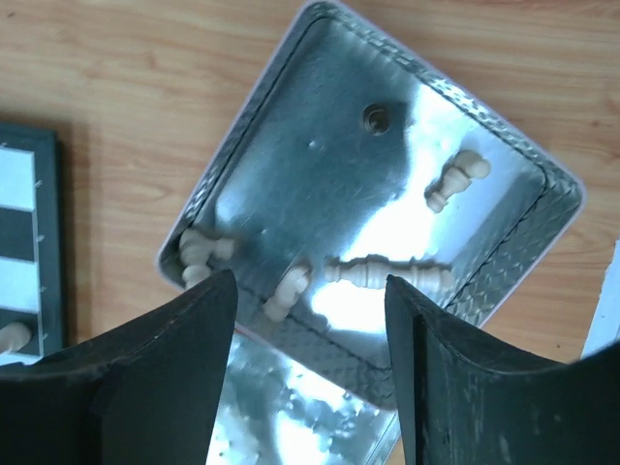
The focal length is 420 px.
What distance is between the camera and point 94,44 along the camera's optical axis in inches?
9.92

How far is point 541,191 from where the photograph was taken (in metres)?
0.25

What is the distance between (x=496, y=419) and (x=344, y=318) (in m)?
0.23

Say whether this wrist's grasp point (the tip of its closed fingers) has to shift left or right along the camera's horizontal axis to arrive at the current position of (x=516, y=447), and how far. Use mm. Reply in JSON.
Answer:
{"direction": "right", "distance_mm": 27}

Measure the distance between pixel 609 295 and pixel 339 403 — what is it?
206mm

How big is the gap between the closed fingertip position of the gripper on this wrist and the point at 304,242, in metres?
0.12

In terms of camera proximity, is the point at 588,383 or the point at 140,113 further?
the point at 140,113

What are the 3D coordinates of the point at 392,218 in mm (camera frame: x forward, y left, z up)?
(263, -53, 9)

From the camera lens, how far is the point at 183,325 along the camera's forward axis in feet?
0.32

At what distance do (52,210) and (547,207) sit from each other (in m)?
0.30

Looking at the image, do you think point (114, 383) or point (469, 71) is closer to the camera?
point (114, 383)

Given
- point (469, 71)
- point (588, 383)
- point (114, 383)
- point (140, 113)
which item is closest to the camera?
point (588, 383)

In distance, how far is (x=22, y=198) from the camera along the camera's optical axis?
26.2 centimetres

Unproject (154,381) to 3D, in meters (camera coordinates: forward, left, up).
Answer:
(0.081, 0.030, -0.029)

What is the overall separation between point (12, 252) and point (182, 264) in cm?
11.7

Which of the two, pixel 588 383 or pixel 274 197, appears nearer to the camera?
pixel 588 383

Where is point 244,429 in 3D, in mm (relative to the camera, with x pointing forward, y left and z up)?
(315, 49, -149)

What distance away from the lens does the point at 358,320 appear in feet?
0.93

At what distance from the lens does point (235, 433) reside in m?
0.32

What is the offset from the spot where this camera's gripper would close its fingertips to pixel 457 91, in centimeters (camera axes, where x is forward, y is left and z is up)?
(5.4, -7.4, 8.7)

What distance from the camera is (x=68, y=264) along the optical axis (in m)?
0.29

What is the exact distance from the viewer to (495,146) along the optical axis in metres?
0.24

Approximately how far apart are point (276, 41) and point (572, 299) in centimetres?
25.0

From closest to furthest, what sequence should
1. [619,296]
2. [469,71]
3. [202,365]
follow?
[202,365], [469,71], [619,296]

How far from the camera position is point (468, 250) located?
0.866 ft

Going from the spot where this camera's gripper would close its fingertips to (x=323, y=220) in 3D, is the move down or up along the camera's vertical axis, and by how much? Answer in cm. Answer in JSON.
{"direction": "up", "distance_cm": 2.5}

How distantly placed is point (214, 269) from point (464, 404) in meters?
0.24
